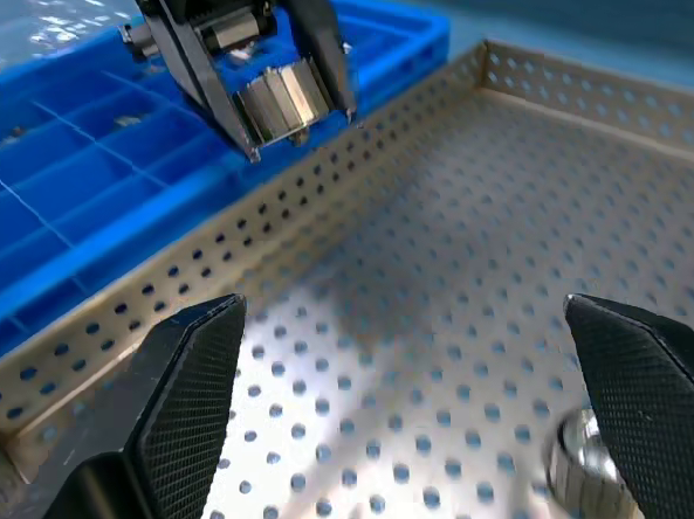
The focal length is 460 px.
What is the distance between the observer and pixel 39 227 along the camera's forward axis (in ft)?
0.967

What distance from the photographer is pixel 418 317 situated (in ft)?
0.796

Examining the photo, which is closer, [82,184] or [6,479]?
[6,479]

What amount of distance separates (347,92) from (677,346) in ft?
0.444

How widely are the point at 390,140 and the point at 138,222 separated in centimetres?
19.0

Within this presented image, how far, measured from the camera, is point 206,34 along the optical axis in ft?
0.638

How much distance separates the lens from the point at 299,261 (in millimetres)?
275

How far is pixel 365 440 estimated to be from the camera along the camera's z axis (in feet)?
0.660

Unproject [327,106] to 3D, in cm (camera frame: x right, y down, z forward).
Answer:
(-0.8, -5.8, 17.5)

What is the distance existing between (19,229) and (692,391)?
1.108 feet

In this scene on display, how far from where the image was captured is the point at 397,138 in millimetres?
344

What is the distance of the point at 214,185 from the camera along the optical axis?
0.791 feet

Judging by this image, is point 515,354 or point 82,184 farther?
point 82,184

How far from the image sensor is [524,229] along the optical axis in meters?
0.279

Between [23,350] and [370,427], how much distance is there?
0.153 metres

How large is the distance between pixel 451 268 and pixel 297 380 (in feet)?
0.349

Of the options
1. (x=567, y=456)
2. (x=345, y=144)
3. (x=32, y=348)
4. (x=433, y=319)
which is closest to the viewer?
(x=567, y=456)

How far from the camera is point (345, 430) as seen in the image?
0.205m

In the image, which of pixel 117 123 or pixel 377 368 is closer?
pixel 377 368

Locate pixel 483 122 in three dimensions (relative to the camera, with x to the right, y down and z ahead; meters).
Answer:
(0.107, -0.108, 0.360)

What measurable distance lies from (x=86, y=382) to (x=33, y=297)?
56 mm

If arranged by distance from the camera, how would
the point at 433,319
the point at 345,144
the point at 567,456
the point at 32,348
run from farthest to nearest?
the point at 345,144
the point at 433,319
the point at 32,348
the point at 567,456

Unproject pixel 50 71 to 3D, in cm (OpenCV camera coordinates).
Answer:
(-23.5, -14.9, 36.5)
